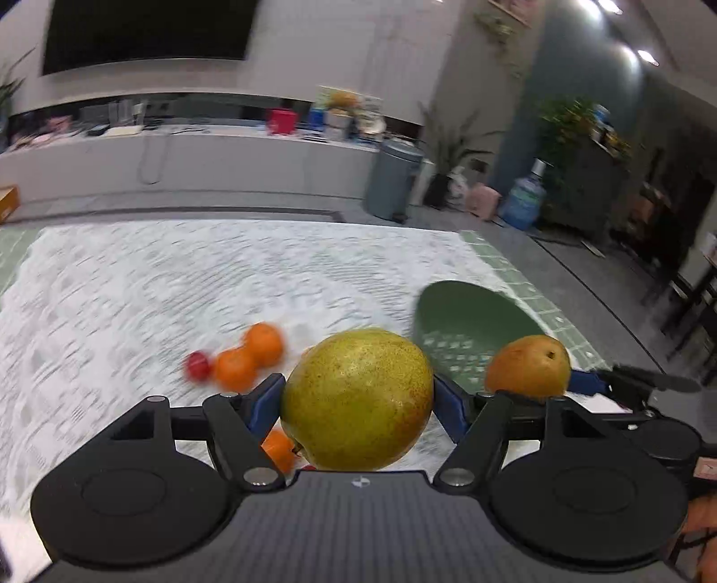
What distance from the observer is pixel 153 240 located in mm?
463

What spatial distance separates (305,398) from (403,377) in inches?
1.45

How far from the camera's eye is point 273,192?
171.3 cm

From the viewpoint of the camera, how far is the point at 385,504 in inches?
2.10

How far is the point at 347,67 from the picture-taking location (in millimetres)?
1608

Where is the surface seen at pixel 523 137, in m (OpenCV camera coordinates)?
(1.331, -1.324, 2.265)

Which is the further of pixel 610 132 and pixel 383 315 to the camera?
pixel 610 132

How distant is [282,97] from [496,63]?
1533 millimetres

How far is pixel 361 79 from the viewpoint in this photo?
5.532 feet

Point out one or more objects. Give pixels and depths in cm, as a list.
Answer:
- green pear (357, 399): 11.3 cm

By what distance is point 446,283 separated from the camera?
1.364 feet

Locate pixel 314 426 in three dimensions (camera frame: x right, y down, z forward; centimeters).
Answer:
(-1.6, 4.6, 11.4)

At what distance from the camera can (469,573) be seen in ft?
0.117

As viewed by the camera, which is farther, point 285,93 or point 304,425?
point 285,93

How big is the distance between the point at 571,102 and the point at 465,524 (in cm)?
320.6

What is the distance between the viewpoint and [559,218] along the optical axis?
103.89 inches

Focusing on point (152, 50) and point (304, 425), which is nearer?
point (304, 425)

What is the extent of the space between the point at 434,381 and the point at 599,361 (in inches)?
23.38
